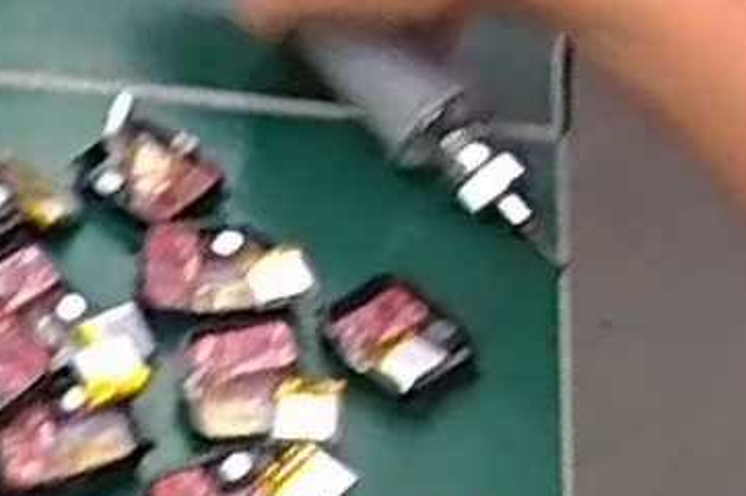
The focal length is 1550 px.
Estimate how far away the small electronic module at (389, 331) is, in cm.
48.4
